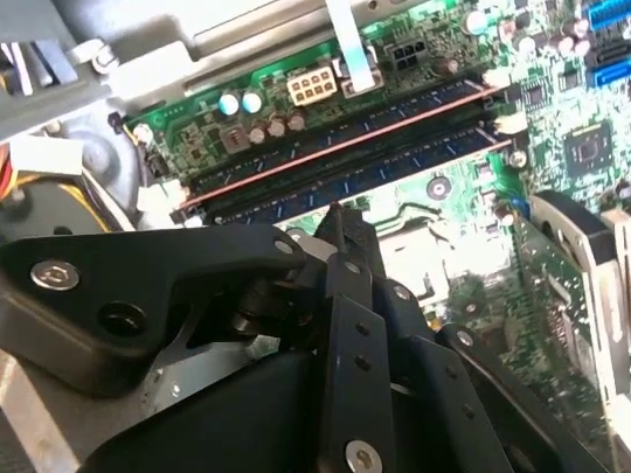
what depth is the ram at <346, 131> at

0.193 m.

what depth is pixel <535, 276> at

0.218 m.

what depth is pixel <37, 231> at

0.246 m.

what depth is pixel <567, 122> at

0.209 m.

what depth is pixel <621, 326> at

0.176 m.

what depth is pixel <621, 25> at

0.190 m.

